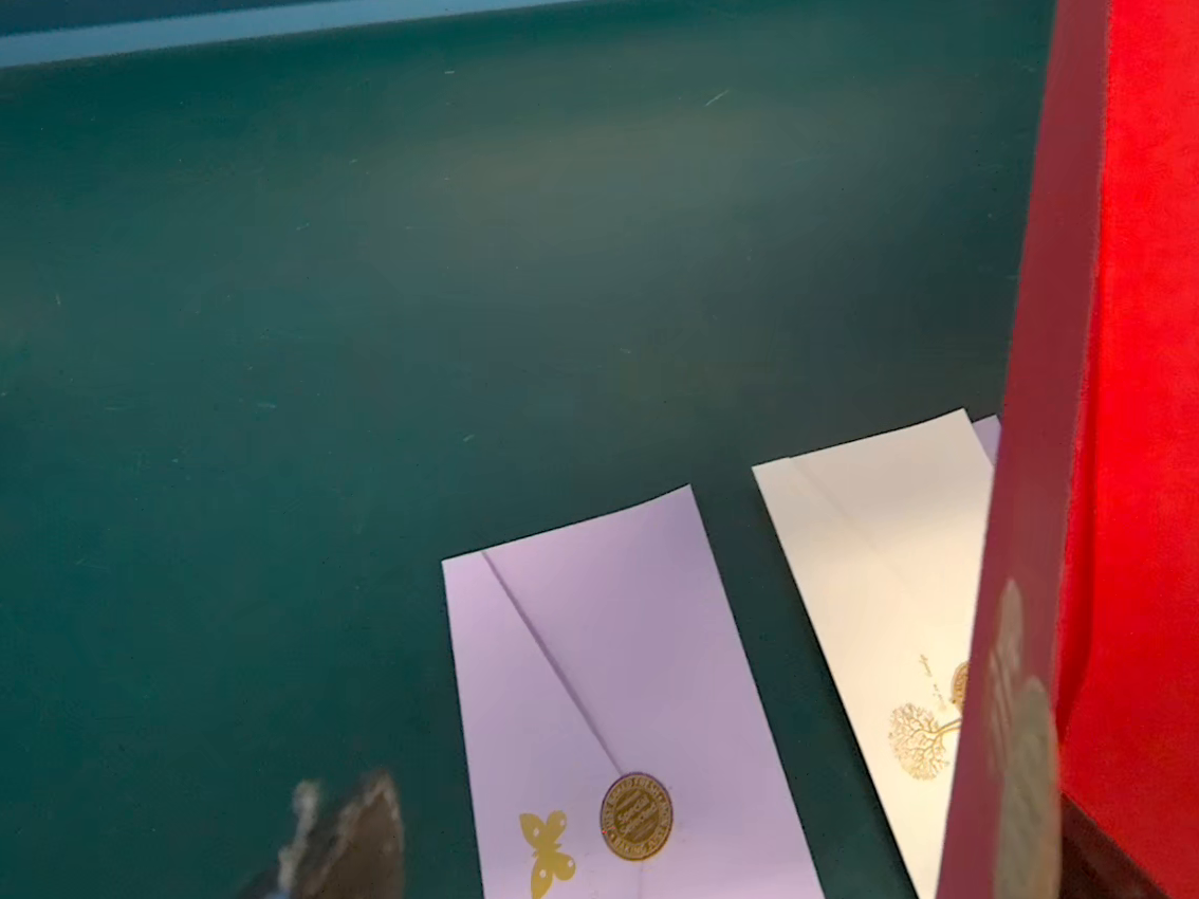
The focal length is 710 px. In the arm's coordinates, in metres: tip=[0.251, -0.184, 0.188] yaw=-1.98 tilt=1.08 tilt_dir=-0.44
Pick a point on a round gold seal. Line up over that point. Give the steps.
Round gold seal: at (634, 802)
Where the gripper would land: (673, 856)
Offset right in the picture ≈ -0.013 m
Offset up in the picture ≈ 0.016 m
Picture right, in the arm's axes = (cos(yaw), sin(yaw)) = (cos(-1.98), sin(-1.98)) = (-0.398, -0.917)
Picture up, in the arm's axes = (-sin(yaw), cos(yaw)) = (0.917, -0.398)
Move = offset right × picture right + offset up × picture up = -0.013 × (-0.398, -0.917) + 0.016 × (0.917, -0.398) = (0.020, 0.006) m
Goal = tip + move = (0.251, -0.184) + (0.020, 0.006) = (0.271, -0.178) m
Length of the move = √(0.020² + 0.006²) = 0.021 m
Lined up before moving (within 0.02 m)? 0.021 ≥ 0.02, so no
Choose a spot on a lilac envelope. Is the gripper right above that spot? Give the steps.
Lilac envelope: at (598, 652)
Where the gripper would land: (673, 856)
Offset right in the picture ≈ -0.030 m
Offset up in the picture ≈ 0.063 m
Picture right, in the arm's axes = (cos(yaw), sin(yaw)) = (cos(-1.98), sin(-1.98)) = (-0.398, -0.917)
Picture up, in the arm's axes = (-sin(yaw), cos(yaw)) = (0.917, -0.398)
Move = offset right × picture right + offset up × picture up = -0.030 × (-0.398, -0.917) + 0.063 × (0.917, -0.398) = (0.070, 0.002) m
Goal = tip + move = (0.251, -0.184) + (0.070, 0.002) = (0.321, -0.182) m
Length of the move = √(0.070² + 0.002²) = 0.070 m
Lined up (within 0.02 m)? 0.070 ≥ 0.02, so no
